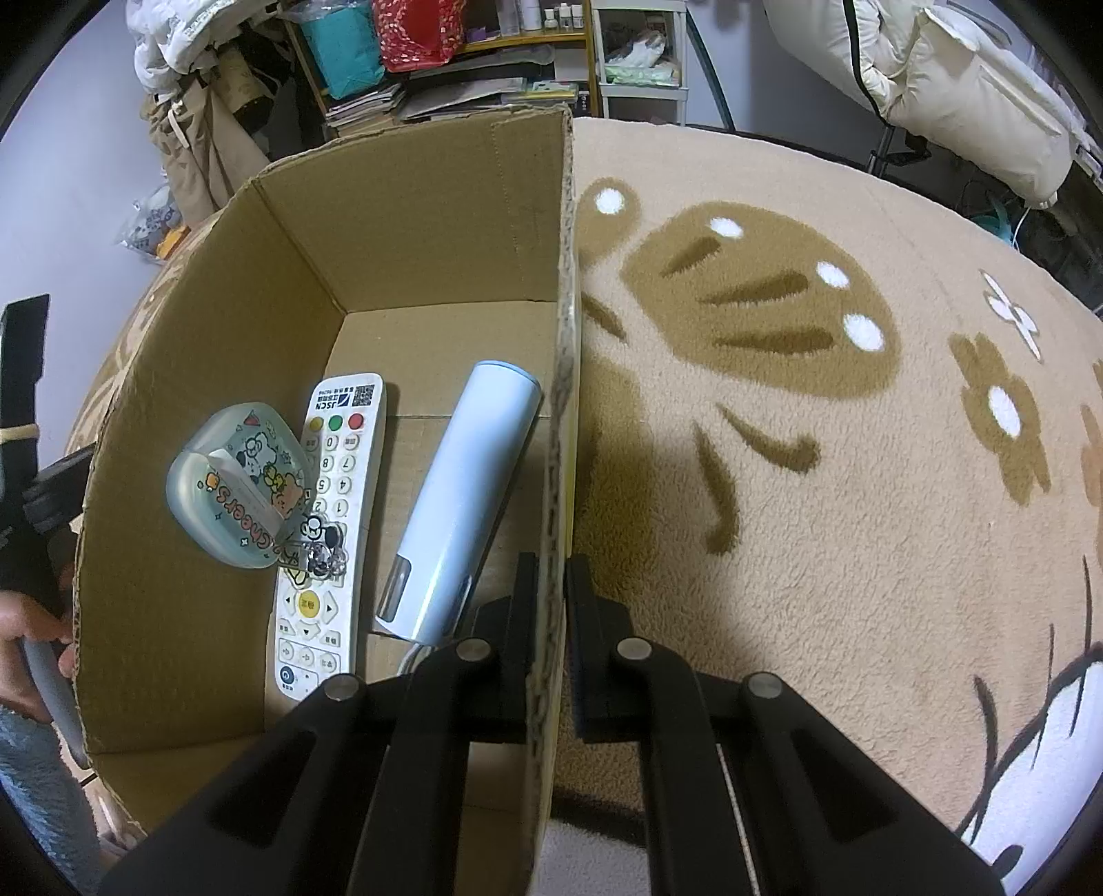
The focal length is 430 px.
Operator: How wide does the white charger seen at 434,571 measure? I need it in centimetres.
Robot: About 3.0 cm.
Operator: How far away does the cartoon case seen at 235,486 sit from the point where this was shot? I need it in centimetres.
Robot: Its depth is about 12.2 cm.
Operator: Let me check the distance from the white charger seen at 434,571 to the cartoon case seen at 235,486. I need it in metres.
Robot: 0.080 m
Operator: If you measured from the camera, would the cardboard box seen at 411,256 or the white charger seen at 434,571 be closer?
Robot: The white charger is the nearer one.
